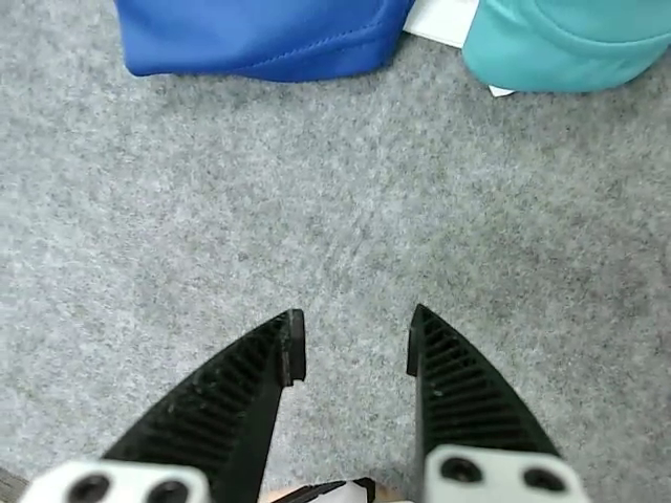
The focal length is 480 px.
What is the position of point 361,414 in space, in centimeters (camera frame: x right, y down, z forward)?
(1.8, 7.8, 22.1)

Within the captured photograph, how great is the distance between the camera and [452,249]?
0.21m

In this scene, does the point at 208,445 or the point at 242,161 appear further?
the point at 242,161

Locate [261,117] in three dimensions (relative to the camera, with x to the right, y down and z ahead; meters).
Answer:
(-0.026, -0.055, 0.204)

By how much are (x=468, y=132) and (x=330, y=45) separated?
6.7 cm

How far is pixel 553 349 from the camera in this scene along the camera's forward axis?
8.26 inches

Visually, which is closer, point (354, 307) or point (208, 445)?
point (208, 445)

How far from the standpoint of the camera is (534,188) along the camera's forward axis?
0.657 ft

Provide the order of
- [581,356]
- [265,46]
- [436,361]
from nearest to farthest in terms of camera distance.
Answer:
[436,361] → [265,46] → [581,356]

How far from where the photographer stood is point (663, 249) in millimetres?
201

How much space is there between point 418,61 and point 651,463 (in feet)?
0.68

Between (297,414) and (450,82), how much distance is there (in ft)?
0.53

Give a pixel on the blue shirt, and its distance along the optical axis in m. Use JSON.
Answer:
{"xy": [263, 31], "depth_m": 0.175}

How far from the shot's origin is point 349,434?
0.22 meters

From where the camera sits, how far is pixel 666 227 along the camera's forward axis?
0.20 m

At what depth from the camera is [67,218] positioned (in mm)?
218

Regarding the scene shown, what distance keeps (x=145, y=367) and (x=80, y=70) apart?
0.447ft

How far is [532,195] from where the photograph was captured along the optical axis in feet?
0.66
